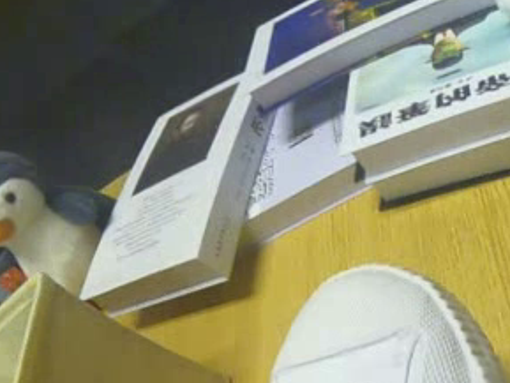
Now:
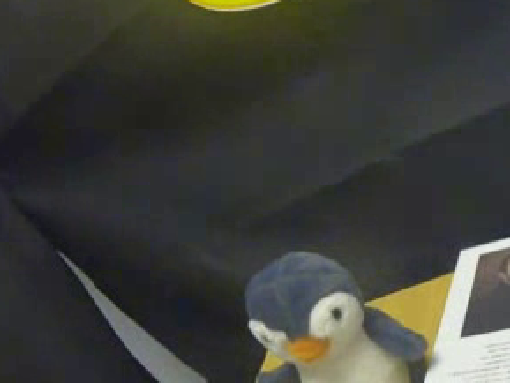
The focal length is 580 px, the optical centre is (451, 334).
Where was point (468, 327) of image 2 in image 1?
[139, 185]
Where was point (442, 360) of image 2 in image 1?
[115, 219]
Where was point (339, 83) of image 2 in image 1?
out of view
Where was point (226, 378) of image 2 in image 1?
hidden
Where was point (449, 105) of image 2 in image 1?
out of view
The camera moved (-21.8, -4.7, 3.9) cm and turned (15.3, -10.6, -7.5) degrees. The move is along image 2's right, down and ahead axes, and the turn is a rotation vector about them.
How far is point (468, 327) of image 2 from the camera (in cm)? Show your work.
In image 1: (139, 185)
Lens distortion: too large to triangulate
Estimated depth ≈ 55.3 cm
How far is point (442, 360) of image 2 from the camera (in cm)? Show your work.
In image 1: (115, 219)
Lens distortion: too large to triangulate
Estimated depth ≈ 53.1 cm
